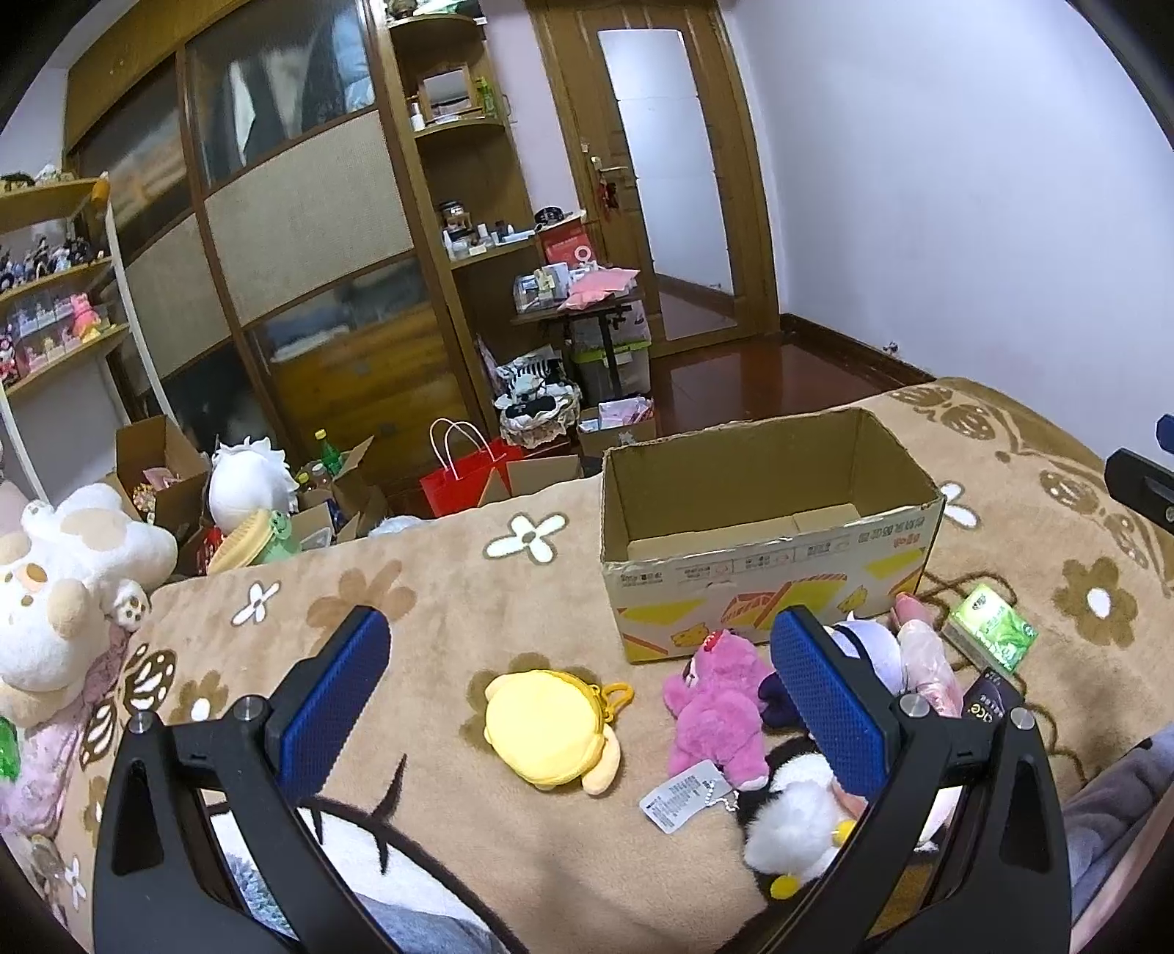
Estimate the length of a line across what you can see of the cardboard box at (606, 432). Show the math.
True span ≈ 23.7 cm
Endpoints: (578, 432), (657, 432)
Span in pixels = 657 - 578 = 79 px
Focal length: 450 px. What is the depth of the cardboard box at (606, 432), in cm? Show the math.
Depth = focal length · true span / span in pixels = 450 · 23.7 / 79 = 135.0 cm
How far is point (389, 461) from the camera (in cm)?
149.9
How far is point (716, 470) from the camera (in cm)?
38.6
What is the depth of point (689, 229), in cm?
183.8
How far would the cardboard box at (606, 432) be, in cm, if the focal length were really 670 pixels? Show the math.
Depth = focal length · true span / span in pixels = 670 · 23.7 / 79 = 201.0 cm
